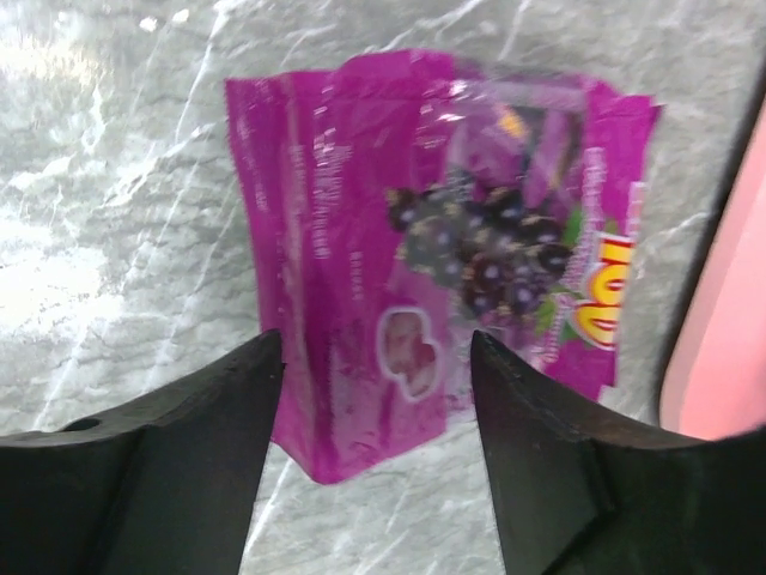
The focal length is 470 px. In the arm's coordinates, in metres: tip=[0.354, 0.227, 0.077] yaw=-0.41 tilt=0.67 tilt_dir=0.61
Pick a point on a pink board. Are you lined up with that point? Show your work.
Pink board: pixel (713, 388)
Going straight down, the gripper lands at: (370, 336)
Offset right in the image ≈ 0.256 m
Offset up in the image ≈ -0.100 m
Image right, in the arm's axes = (cos(yaw), sin(yaw)) = (cos(-0.41), sin(-0.41)) = (0.917, -0.399)
Image up, in the arm's axes = (-sin(yaw), cos(yaw)) = (0.399, 0.917)
Move = offset right * image right + offset up * image up = 0.256 * (0.917, -0.399) + (-0.100) * (0.399, 0.917) = (0.195, -0.194) m
Target = tip + move = (0.354, 0.227) + (0.195, -0.194) = (0.549, 0.033) m
Distance to move = sqrt(0.195^2 + (-0.194)^2) = 0.275 m
Lined up (within 0.02 m)? 0.275 >= 0.02, so no
